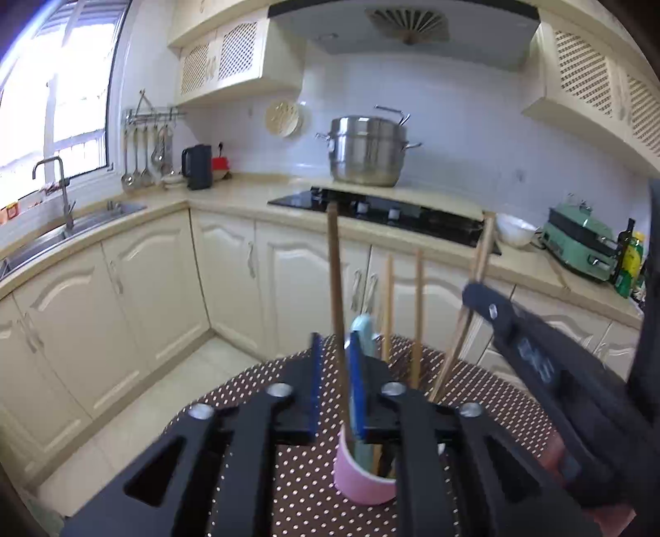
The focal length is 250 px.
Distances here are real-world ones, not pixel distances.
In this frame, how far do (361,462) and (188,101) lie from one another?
172.2 cm

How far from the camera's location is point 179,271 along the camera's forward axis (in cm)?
100.1

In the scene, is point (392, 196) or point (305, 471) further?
point (392, 196)

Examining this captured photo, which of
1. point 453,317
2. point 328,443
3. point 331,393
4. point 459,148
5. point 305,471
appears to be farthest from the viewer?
point 459,148

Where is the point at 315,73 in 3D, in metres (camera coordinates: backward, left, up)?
(-1.001, 0.082, 1.046)

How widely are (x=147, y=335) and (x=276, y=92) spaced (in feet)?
4.59

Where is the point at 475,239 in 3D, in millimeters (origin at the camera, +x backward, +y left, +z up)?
(-669, -432, 111)

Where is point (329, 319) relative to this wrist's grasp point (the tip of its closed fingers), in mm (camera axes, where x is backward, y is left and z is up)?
(-722, 7, -111)

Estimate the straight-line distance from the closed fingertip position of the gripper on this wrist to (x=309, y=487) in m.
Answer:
0.20

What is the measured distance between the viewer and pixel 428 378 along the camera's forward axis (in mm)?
334

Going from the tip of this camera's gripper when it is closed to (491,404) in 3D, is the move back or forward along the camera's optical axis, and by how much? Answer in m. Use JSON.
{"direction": "forward", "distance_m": 0.150}

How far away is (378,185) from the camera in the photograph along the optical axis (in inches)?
32.57

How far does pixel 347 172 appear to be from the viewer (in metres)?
0.81

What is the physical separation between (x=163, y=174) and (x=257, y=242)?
0.99 meters

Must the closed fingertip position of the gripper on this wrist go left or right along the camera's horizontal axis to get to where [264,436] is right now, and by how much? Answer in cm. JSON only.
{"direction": "left", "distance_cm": 1.8}

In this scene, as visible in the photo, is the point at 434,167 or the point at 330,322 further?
the point at 434,167

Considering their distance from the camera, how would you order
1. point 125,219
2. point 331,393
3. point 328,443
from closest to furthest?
1. point 328,443
2. point 331,393
3. point 125,219

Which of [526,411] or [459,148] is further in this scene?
[459,148]

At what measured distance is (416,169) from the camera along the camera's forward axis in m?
1.03

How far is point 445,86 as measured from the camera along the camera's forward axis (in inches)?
31.23

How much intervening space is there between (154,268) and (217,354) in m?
0.57

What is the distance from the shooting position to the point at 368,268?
700mm

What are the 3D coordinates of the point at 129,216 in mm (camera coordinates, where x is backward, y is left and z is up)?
(-730, 781, 232)

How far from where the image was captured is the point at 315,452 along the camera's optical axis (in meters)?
0.23

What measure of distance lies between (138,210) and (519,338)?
3.823 ft

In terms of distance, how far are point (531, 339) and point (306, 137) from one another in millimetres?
1363

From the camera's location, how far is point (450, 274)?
0.60m
